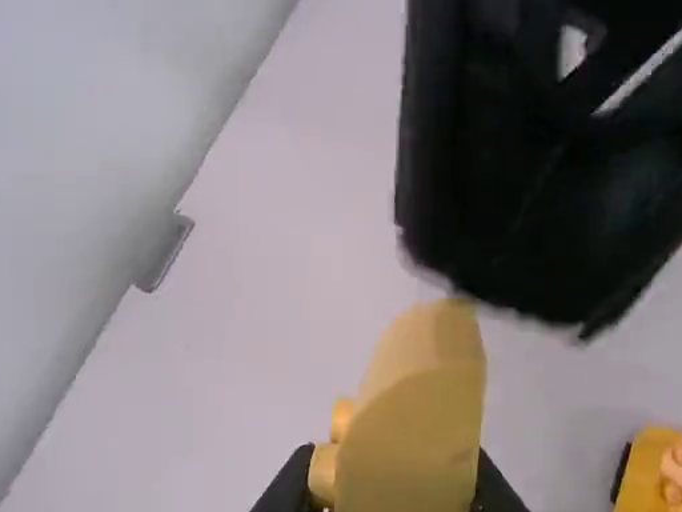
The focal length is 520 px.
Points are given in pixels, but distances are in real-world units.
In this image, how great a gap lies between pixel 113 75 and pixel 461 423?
0.41 metres

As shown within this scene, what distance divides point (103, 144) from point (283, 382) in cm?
23.3

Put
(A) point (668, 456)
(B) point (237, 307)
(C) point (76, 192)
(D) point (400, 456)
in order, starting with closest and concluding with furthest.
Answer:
(D) point (400, 456), (A) point (668, 456), (B) point (237, 307), (C) point (76, 192)

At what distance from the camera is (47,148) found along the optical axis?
1.262ft

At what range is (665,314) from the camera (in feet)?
0.78

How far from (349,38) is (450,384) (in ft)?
1.33

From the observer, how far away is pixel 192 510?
0.32 m

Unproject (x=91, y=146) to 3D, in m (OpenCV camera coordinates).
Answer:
(-0.184, -0.081, 0.405)

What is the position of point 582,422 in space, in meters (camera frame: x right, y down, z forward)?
(0.116, 0.080, 0.236)

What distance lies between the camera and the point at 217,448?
328 mm

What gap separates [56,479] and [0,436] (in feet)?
0.22

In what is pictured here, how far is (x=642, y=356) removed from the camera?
0.771 feet

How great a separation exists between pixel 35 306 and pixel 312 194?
0.23 metres

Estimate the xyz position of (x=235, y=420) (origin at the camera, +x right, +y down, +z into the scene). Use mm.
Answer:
(-67, 104, 331)

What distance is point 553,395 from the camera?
9.74 inches

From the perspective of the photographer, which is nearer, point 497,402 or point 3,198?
point 497,402

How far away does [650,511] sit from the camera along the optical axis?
189 mm

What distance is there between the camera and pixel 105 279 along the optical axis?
1.452 feet

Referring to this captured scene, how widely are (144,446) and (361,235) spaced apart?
0.674ft

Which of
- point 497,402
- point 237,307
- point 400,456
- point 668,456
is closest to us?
point 400,456

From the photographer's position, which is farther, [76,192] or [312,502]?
[76,192]

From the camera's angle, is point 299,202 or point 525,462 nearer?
point 525,462

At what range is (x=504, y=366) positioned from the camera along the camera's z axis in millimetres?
265
